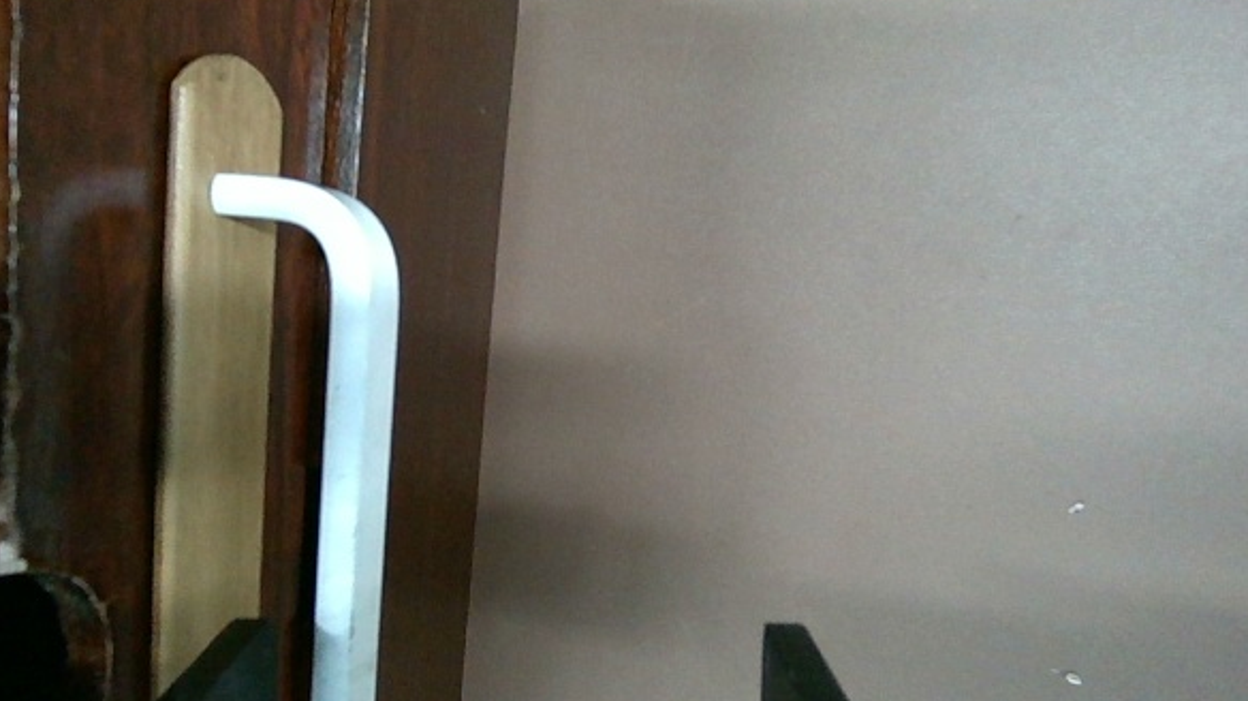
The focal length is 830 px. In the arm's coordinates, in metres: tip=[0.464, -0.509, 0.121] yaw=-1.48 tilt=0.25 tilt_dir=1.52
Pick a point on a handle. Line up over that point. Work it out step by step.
Handle: at (353, 516)
Where the gripper would land: (632, 511)
Error right in the picture ≈ -0.022 m
Error up in the picture ≈ 0.035 m
Picture right, in the arm's axes = (cos(yaw), sin(yaw)) = (cos(-1.48), sin(-1.48)) = (0.091, -0.996)
Picture up, in the arm's axes = (-sin(yaw), cos(yaw)) = (0.996, 0.091)
Move = error right * picture right + error up * picture up = -0.022 * (0.091, -0.996) + 0.035 * (0.996, 0.091) = (0.033, 0.025) m
Goal = tip + move = (0.464, -0.509) + (0.033, 0.025) = (0.497, -0.484) m
Length of the move = sqrt(0.033^2 + 0.025^2) = 0.041 m
Lined up already (within 0.02 m)? 0.041 >= 0.02, so no
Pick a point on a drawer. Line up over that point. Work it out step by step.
Drawer: at (118, 385)
Where the gripper would land: (632, 511)
Error right in the picture ≈ -0.053 m
Error up in the picture ≈ 0.060 m
Picture right, in the arm's axes = (cos(yaw), sin(yaw)) = (cos(-1.48), sin(-1.48)) = (0.091, -0.996)
Picture up, in the arm's axes = (-sin(yaw), cos(yaw)) = (0.996, 0.091)
Move = error right * picture right + error up * picture up = -0.053 * (0.091, -0.996) + 0.060 * (0.996, 0.091) = (0.055, 0.058) m
Goal = tip + move = (0.464, -0.509) + (0.055, 0.058) = (0.519, -0.451) m
Length of the move = sqrt(0.055^2 + 0.058^2) = 0.080 m
Lined up already (within 0.02 m)? 0.080 >= 0.02, so no
